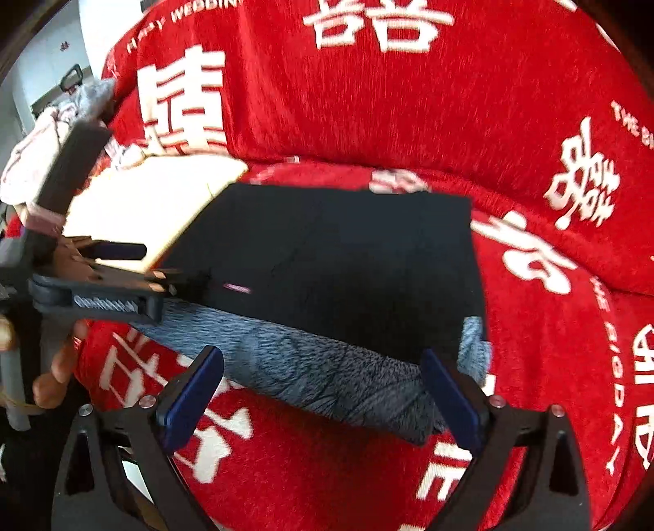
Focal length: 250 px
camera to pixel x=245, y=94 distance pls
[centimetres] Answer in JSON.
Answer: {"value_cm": 40.3}
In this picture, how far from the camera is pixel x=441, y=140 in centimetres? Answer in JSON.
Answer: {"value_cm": 31.3}
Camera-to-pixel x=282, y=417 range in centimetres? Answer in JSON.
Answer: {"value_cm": 16.9}
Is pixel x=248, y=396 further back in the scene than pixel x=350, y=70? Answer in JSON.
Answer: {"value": false}
